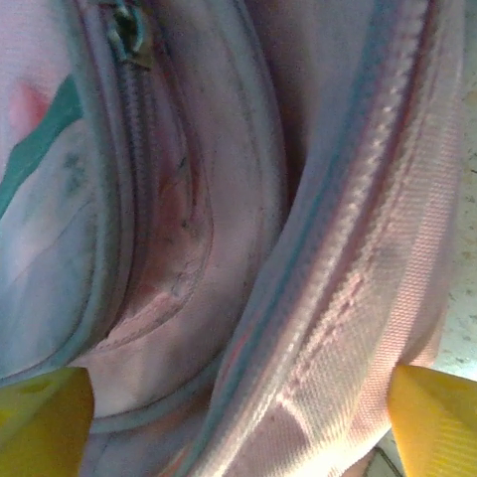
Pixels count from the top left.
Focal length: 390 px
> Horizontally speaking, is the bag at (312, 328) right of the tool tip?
yes
